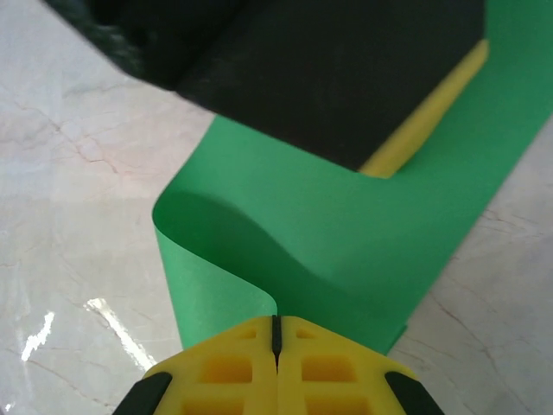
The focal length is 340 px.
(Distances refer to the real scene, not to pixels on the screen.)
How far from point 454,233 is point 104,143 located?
0.152 meters

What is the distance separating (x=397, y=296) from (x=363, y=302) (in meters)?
0.011

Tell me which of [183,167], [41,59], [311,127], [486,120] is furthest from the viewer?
[41,59]

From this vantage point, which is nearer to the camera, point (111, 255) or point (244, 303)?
point (244, 303)

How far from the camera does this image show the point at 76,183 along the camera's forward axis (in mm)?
169

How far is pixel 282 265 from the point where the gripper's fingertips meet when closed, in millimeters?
30

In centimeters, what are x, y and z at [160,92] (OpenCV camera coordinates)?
(-4.9, -5.1, 14.8)

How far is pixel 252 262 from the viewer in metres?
0.123

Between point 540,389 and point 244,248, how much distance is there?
3.68 inches

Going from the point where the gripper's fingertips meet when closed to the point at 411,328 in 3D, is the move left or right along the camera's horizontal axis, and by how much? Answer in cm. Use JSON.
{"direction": "right", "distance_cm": 4.0}

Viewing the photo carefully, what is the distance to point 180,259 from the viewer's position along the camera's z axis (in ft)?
0.359

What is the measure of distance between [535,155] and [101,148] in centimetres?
17.0

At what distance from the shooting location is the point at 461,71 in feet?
0.215

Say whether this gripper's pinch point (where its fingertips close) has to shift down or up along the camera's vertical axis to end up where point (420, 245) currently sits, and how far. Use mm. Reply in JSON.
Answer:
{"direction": "up", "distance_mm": 24}

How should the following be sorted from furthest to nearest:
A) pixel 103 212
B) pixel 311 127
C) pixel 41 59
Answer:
pixel 41 59, pixel 103 212, pixel 311 127

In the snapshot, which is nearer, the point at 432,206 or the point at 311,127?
the point at 311,127

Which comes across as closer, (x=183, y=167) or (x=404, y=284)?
(x=404, y=284)

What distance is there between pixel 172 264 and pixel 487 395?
0.100 meters

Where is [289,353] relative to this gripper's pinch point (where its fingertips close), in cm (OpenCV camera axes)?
(0.2, -0.5, -2.3)

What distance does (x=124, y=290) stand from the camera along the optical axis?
0.498 feet

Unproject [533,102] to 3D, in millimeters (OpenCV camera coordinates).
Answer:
(70, -28, 90)

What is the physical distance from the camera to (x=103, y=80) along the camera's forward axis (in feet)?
0.539

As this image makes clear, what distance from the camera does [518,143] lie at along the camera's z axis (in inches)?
3.58

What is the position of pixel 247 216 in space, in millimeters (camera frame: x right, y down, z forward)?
(-9, 3, 125)

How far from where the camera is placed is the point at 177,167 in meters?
0.142

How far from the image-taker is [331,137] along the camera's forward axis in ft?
0.199

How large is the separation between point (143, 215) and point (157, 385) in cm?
10.0
